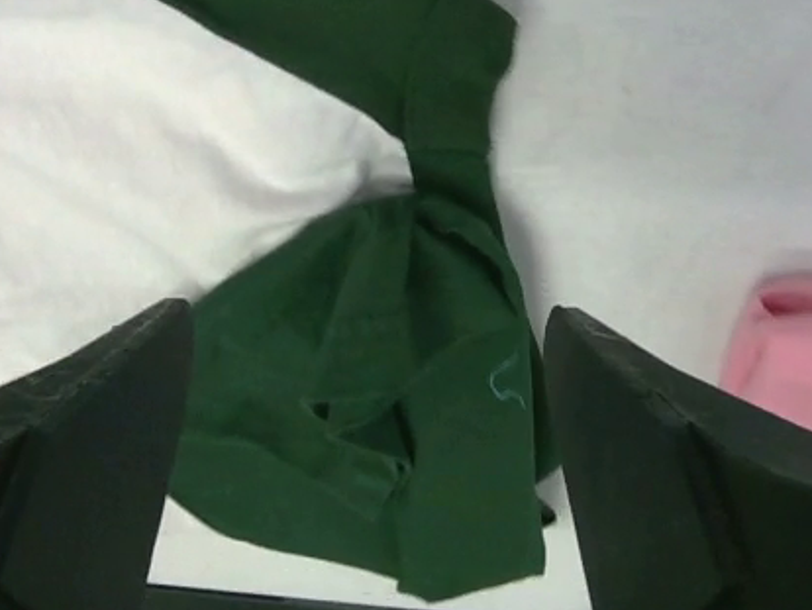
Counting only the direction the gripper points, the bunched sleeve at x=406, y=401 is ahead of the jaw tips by 1.9 in.
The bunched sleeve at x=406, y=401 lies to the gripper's right.
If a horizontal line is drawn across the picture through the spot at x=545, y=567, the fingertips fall above it.
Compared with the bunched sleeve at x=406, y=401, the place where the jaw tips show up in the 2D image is higher.
